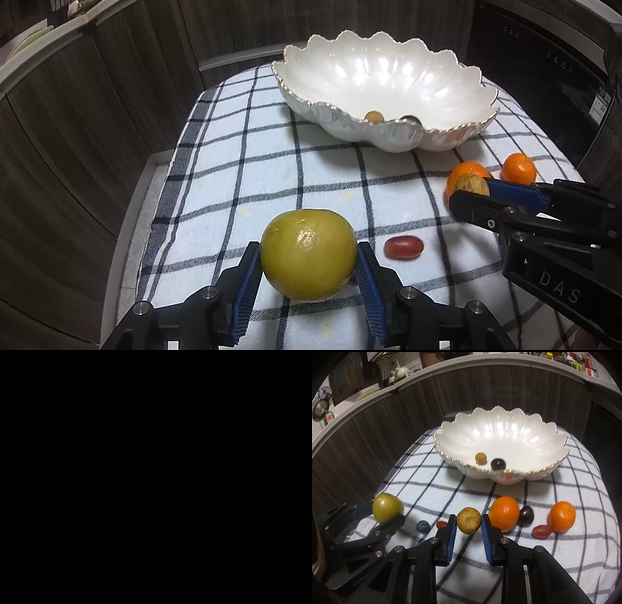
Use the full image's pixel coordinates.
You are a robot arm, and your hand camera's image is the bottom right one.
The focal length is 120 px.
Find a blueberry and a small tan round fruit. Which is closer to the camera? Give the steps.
Blueberry: pixel (422, 525), depth ≈ 16.0 cm
Small tan round fruit: pixel (469, 520), depth ≈ 10.7 cm
Depths: 10.7 < 16.0
Closer to the camera: small tan round fruit
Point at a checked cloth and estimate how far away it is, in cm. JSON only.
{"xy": [447, 484], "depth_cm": 22.2}
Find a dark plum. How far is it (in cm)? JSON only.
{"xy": [526, 514], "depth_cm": 13.8}
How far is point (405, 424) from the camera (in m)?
0.817
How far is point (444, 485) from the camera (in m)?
0.220
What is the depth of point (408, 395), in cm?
61.9
